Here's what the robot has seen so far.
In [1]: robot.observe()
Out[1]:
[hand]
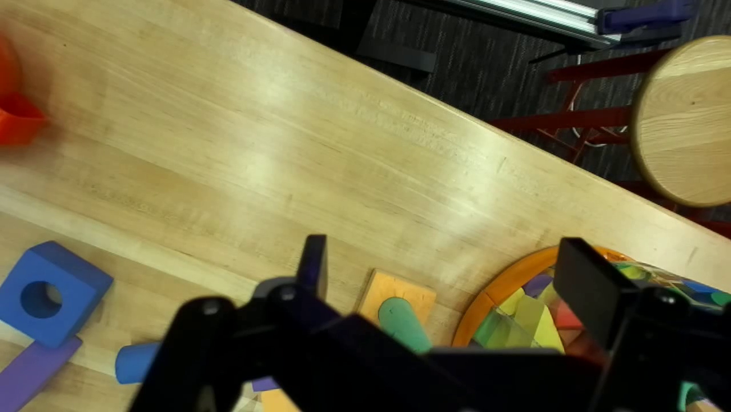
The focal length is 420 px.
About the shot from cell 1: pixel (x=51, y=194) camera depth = 431 millimeters.
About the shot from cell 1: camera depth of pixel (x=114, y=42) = 415 millimeters.
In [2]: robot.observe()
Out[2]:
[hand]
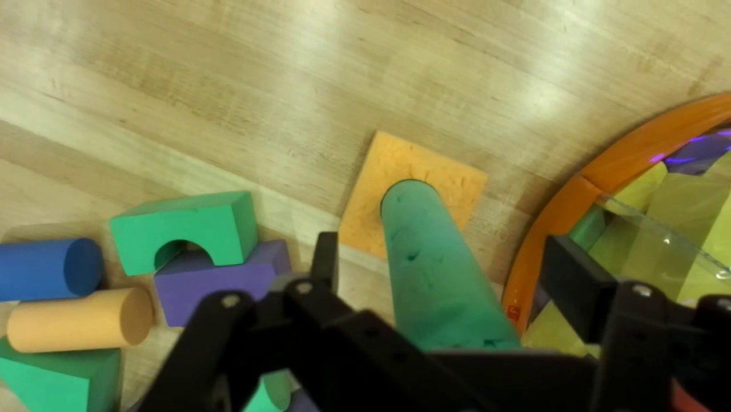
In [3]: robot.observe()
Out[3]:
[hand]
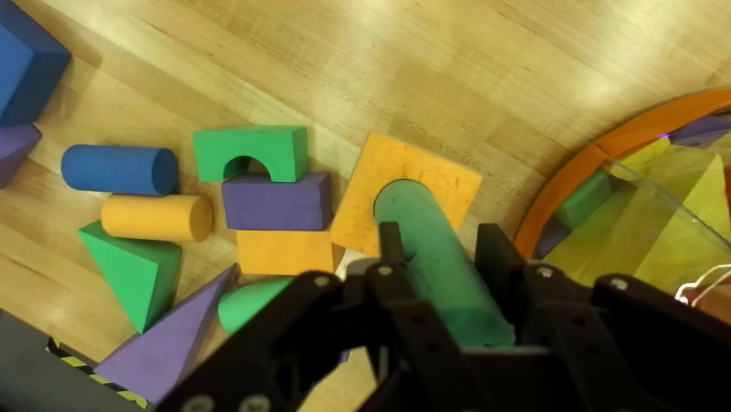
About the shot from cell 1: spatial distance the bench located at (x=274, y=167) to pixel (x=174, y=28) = 167 millimeters.
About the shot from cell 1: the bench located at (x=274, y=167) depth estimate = 449 millimeters.
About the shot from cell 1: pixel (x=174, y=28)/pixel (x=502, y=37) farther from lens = Pixel (x=502, y=37).
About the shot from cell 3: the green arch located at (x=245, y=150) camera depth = 299 millimeters.
